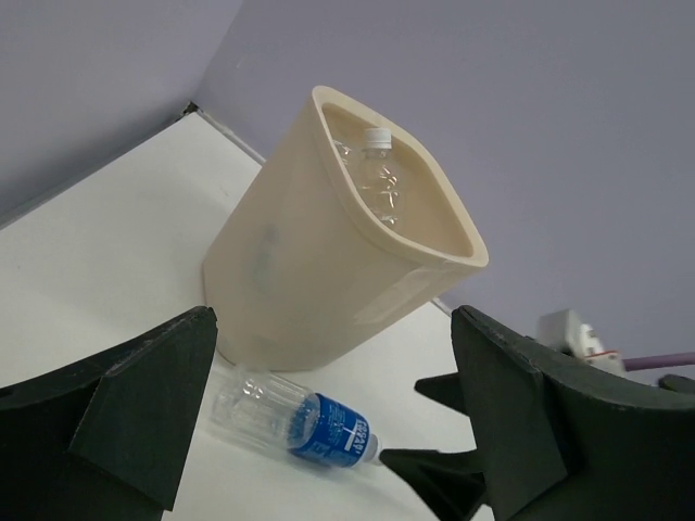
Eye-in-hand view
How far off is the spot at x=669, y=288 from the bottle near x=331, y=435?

73.5 cm.

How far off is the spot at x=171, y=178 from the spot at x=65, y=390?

58.1 cm.

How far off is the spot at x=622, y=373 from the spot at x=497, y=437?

20.3 cm.

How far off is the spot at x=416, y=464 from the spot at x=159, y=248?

38.1 cm.

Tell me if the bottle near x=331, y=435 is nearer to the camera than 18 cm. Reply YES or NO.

NO.

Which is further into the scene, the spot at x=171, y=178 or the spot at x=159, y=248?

The spot at x=171, y=178.

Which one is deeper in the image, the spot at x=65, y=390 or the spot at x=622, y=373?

The spot at x=622, y=373.

